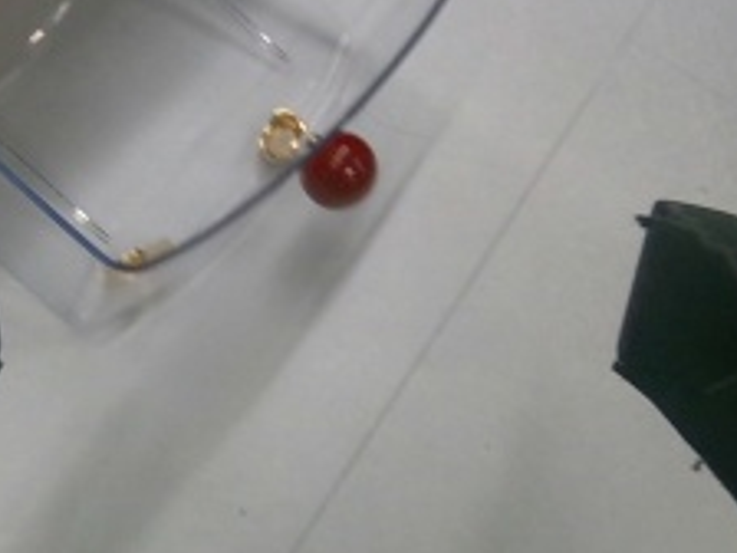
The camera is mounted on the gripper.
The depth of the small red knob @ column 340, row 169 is 15.6 cm.
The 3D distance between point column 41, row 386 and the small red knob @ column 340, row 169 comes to 8.2 cm.
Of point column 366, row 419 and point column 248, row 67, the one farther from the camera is point column 248, row 67.
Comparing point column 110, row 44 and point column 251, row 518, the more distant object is point column 110, row 44.
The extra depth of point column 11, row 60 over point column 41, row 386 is 2.8 cm.
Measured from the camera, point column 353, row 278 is 18.3 cm away.
